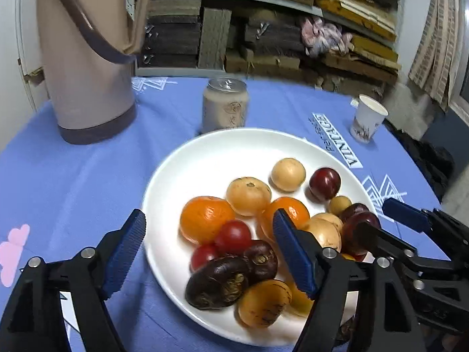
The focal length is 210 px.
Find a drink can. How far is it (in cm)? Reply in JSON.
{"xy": [226, 104], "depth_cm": 25.3}
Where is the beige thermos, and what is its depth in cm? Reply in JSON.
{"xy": [86, 48], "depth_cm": 20.1}
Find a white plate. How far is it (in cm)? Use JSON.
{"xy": [209, 144], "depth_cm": 25.5}
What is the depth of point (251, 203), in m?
0.18
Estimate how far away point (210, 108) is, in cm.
26.5
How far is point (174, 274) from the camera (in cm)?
14.0
